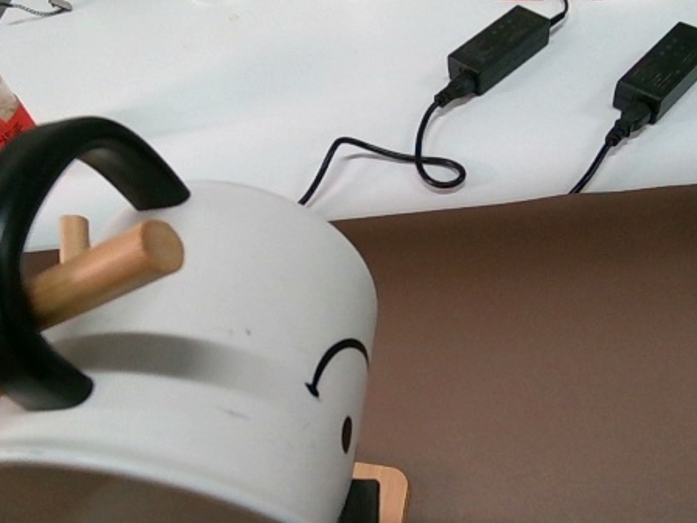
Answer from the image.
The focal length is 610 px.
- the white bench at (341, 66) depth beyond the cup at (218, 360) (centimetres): 55.6
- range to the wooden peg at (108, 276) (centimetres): 9.6
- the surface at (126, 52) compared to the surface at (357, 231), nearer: surface at (357, 231)
